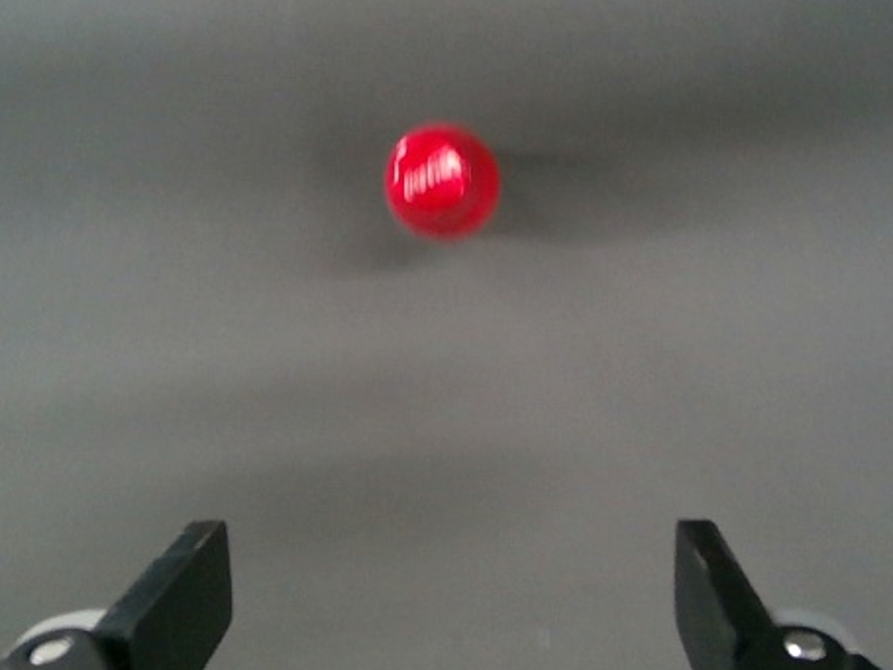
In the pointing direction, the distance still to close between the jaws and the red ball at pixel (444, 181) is 145 mm.
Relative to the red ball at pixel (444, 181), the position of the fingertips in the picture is lower.
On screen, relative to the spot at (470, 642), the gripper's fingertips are higher.
